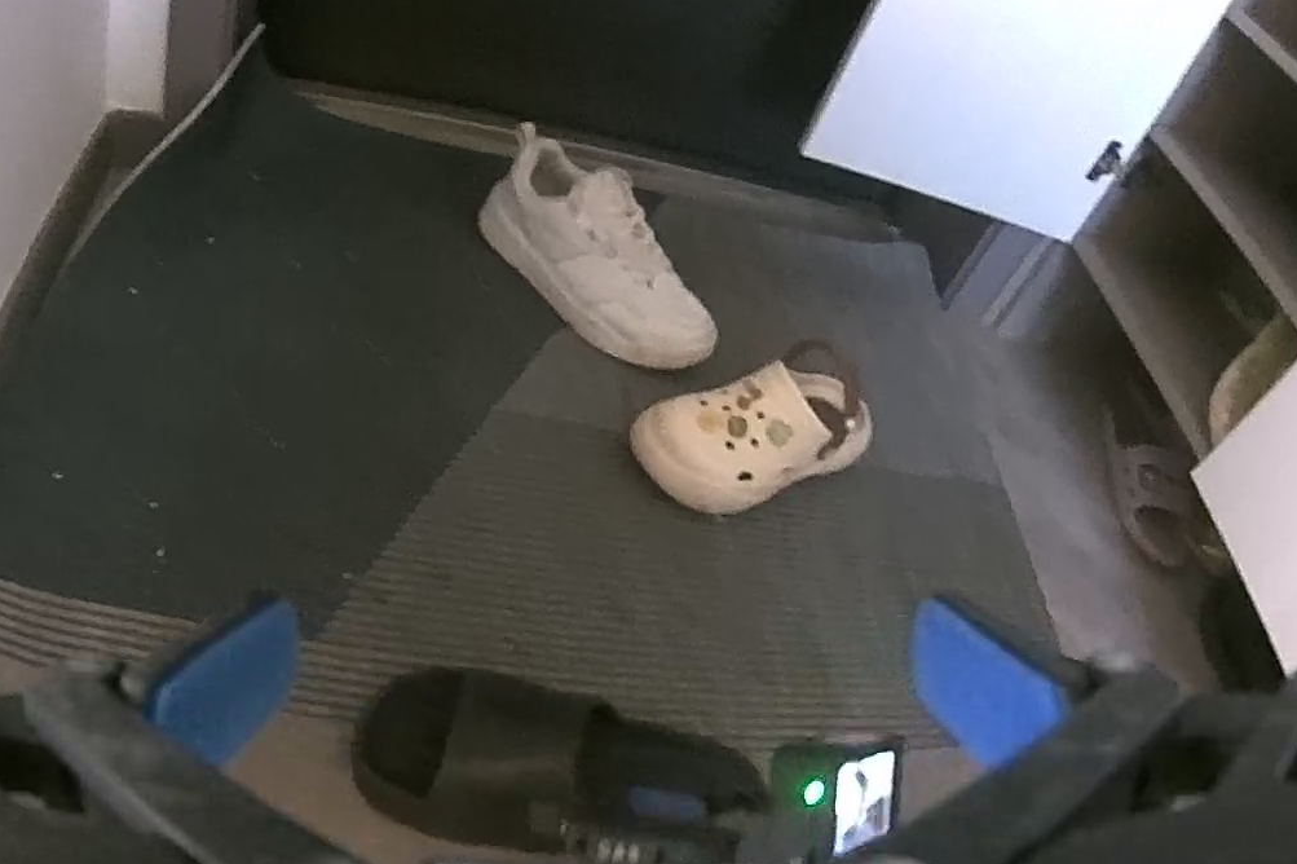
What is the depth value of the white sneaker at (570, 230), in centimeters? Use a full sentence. From where the picture was taken, the white sneaker at (570, 230) is about 91.4 cm away.
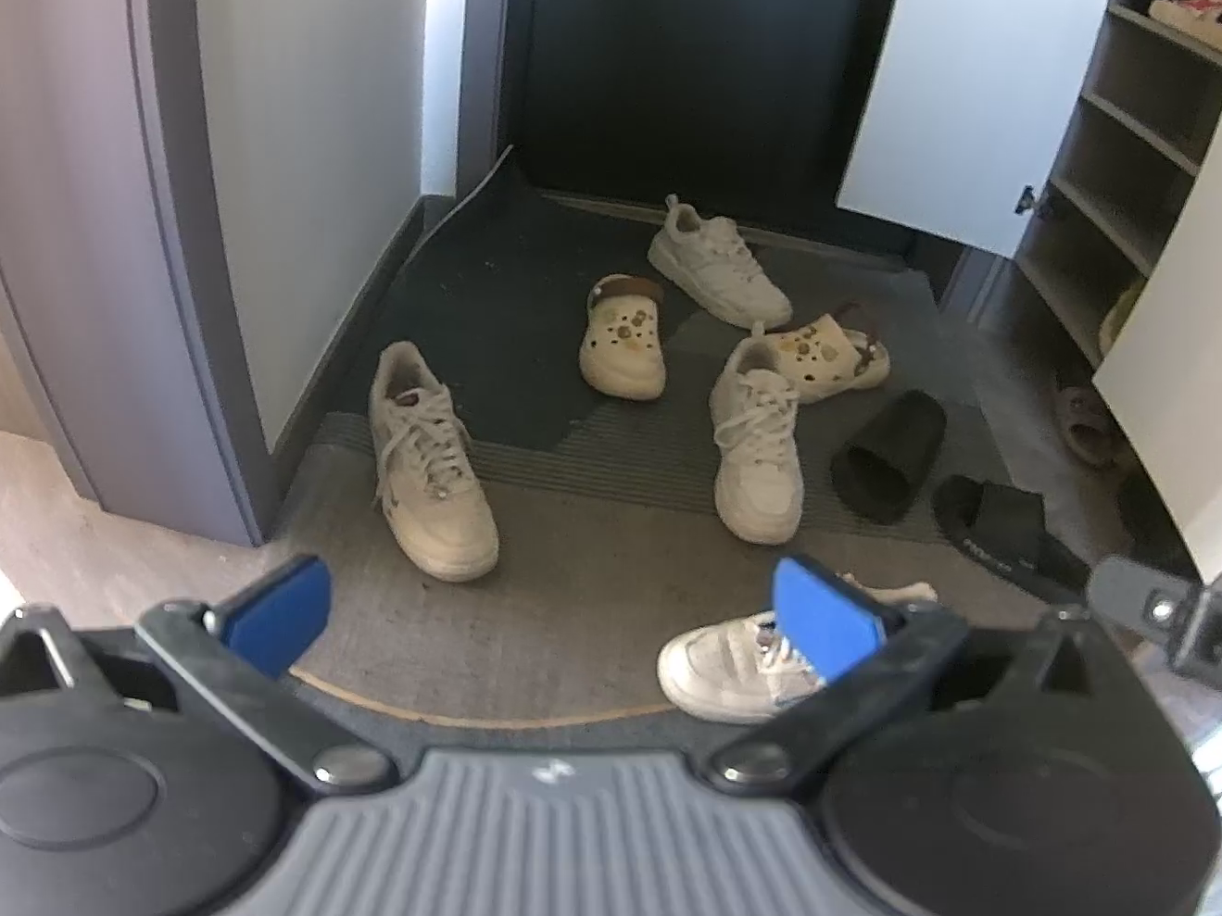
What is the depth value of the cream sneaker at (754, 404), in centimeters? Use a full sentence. From where the picture was taken, the cream sneaker at (754, 404) is about 78.8 cm away.
